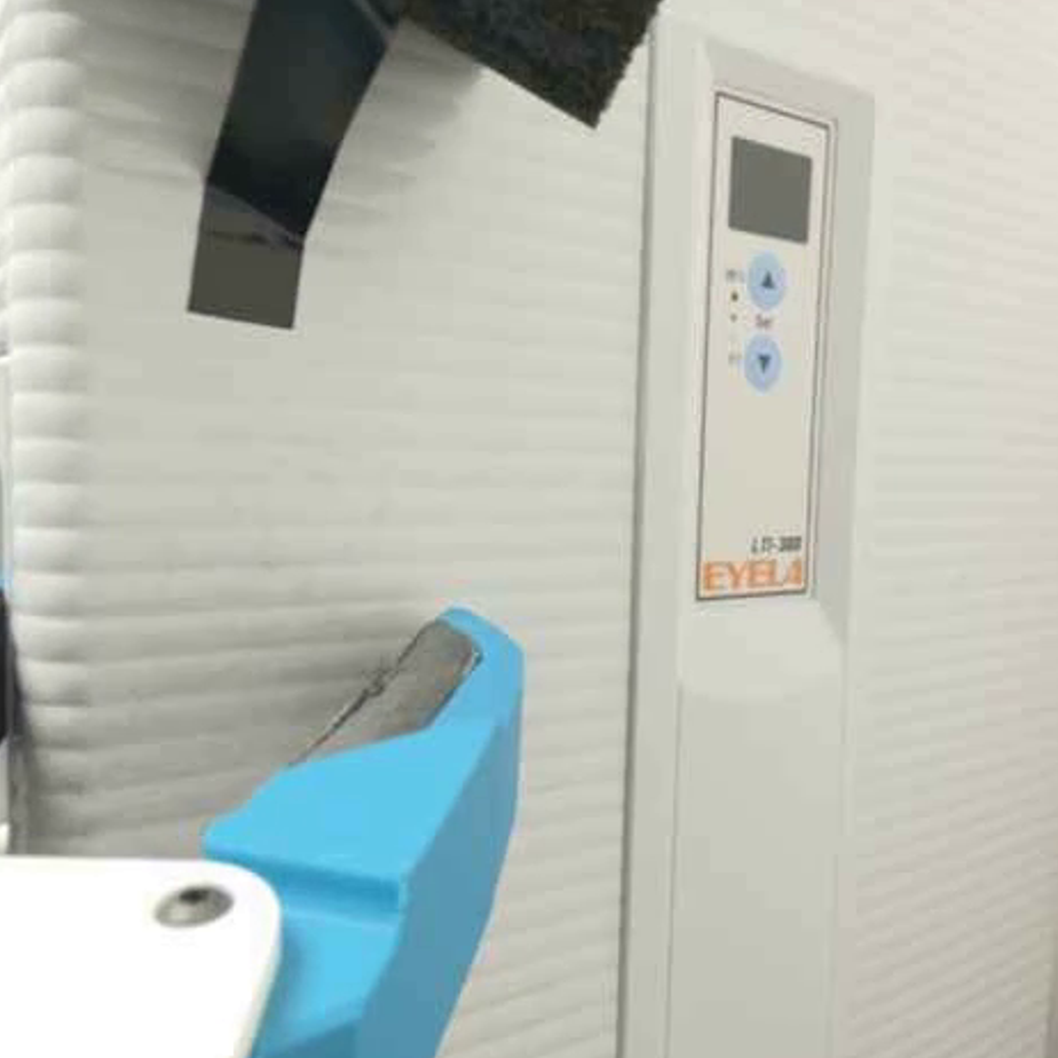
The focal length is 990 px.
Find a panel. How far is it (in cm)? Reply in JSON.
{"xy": [763, 466], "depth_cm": 21.6}
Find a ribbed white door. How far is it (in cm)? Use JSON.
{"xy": [349, 452], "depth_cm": 16.2}
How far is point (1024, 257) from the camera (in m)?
0.257
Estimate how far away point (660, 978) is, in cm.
19.9
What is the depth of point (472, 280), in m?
0.172
